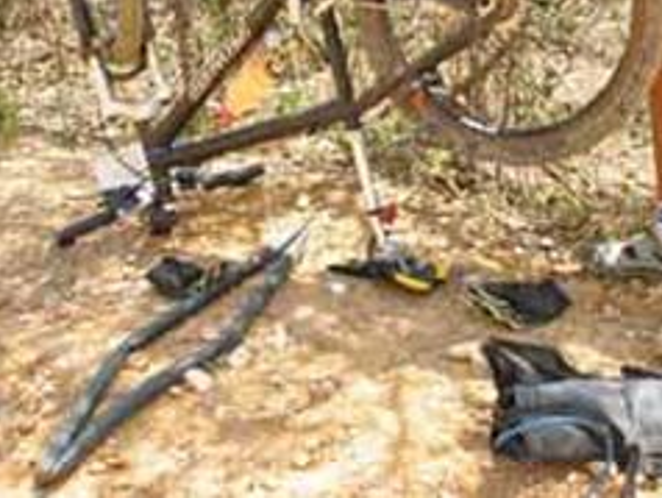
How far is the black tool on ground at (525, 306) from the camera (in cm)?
401.2
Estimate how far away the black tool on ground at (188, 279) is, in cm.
403.5
